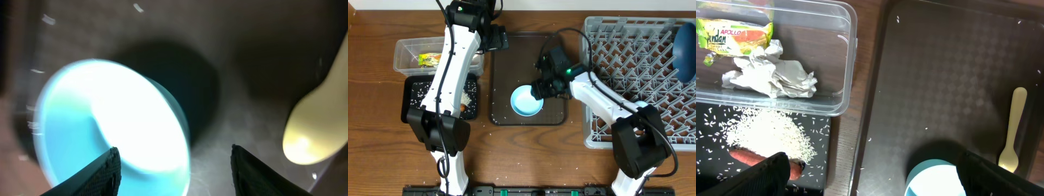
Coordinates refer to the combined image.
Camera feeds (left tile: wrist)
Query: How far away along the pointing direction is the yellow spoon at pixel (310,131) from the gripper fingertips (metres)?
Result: 0.025 metres along the approach axis.
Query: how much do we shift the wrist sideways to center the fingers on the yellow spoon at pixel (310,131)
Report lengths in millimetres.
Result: Probably 91 millimetres right.
